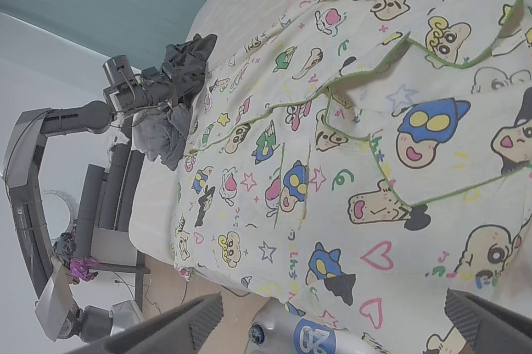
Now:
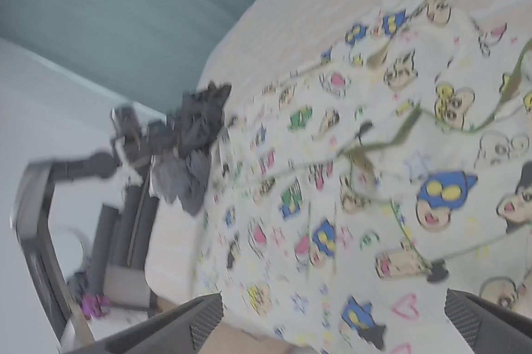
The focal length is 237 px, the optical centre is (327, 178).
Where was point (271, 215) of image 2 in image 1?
[244, 161]
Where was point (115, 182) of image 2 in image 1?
[103, 140]
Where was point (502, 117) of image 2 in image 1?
[501, 53]
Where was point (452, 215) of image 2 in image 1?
[438, 149]
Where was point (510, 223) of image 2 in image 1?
[506, 162]
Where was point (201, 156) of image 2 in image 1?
[182, 108]
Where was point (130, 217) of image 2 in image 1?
[117, 176]
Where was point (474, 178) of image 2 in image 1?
[466, 104]
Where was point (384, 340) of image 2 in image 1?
[353, 293]
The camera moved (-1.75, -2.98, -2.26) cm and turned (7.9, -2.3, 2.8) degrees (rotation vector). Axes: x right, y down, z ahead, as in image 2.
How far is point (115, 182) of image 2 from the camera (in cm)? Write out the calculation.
Match in image 1: (103, 140)
Lens distortion: too large to triangulate
Depth by eye ≈ 196.4 cm
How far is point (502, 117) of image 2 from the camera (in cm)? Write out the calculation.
Match in image 1: (501, 53)
Lens distortion: too large to triangulate
Depth by eye ≈ 16.5 cm
